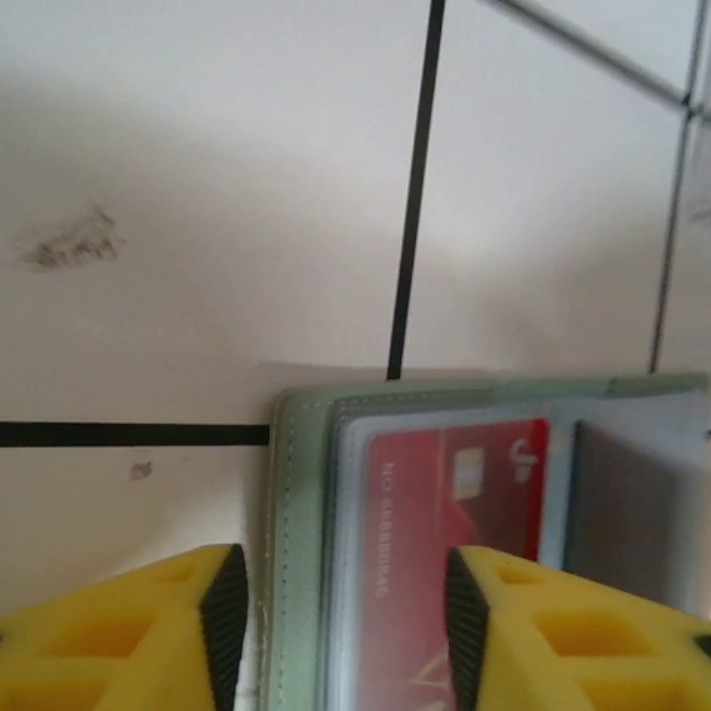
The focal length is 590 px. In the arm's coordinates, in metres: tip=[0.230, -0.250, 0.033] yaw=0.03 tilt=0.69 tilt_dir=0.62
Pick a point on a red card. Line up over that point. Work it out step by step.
Red card: pixel (448, 488)
Spot straight below the gripper: (295, 537)
Gap right in the image ~ 0.034 m
Gap up in the image ~ 0.004 m
Image right, in the arm's axes = (cos(yaw), sin(yaw)) = (cos(0.03), sin(0.03)) = (1.000, 0.030)
Image up, in the arm's axes = (-sin(yaw), cos(yaw)) = (-0.030, 1.000)
Move = gap right * image right + gap up * image up = 0.034 * (1.000, 0.030) + 0.004 * (-0.030, 1.000) = (0.034, 0.005) m
Goal = tip + move = (0.230, -0.250) + (0.034, 0.005) = (0.264, -0.245) m
Length of the move = sqrt(0.034**2 + 0.005**2) = 0.034 m
Lined up already (within 0.02 m)? 0.034 >= 0.02, so no
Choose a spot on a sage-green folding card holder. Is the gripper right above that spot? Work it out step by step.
Sage-green folding card holder: pixel (305, 414)
Spot straight below the gripper: (295, 537)
Gap right in the image ~ 0.004 m
Gap up in the image ~ 0.022 m
Image right, in the arm's axes = (cos(yaw), sin(yaw)) = (cos(0.03), sin(0.03)) = (1.000, 0.030)
Image up, in the arm's axes = (-sin(yaw), cos(yaw)) = (-0.030, 1.000)
Move = gap right * image right + gap up * image up = 0.004 * (1.000, 0.030) + 0.022 * (-0.030, 1.000) = (0.003, 0.022) m
Goal = tip + move = (0.230, -0.250) + (0.003, 0.022) = (0.233, -0.228) m
Length of the move = sqrt(0.003**2 + 0.022**2) = 0.022 m
Lined up (within 0.02 m)? 0.022 >= 0.02, so no
